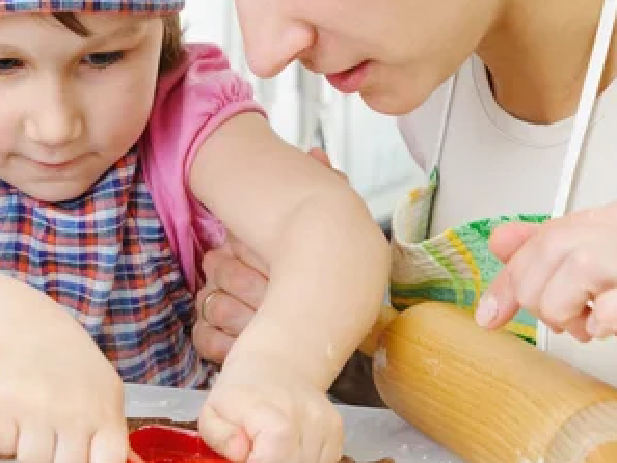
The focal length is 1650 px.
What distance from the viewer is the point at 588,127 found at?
3.58 ft

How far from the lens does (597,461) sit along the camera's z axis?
831 mm

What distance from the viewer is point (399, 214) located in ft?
4.10

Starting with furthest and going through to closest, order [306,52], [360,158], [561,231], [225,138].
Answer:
[360,158]
[225,138]
[306,52]
[561,231]

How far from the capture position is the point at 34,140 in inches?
45.4

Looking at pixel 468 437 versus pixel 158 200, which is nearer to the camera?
pixel 468 437

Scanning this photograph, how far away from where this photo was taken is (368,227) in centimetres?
107

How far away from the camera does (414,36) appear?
0.99 meters

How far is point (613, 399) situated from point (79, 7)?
1.50 ft

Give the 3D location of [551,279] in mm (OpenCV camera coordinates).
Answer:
(121, 24, 820)

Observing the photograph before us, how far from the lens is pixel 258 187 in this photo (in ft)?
3.82

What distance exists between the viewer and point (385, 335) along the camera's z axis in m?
1.05

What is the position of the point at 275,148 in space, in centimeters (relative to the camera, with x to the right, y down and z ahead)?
(-2, -6, 121)

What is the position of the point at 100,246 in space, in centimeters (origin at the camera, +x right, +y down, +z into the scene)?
(-16, 1, 127)

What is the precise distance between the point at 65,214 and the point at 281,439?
1.47 feet

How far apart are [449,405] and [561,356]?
0.47 feet

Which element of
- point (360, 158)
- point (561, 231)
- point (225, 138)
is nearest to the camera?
point (561, 231)

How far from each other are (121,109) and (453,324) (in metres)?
0.31

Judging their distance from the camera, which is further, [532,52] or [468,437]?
[532,52]

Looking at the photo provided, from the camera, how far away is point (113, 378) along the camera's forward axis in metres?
0.92

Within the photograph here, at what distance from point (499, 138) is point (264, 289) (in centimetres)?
20

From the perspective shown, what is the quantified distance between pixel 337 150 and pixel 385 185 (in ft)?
0.94

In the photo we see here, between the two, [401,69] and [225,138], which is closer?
[401,69]
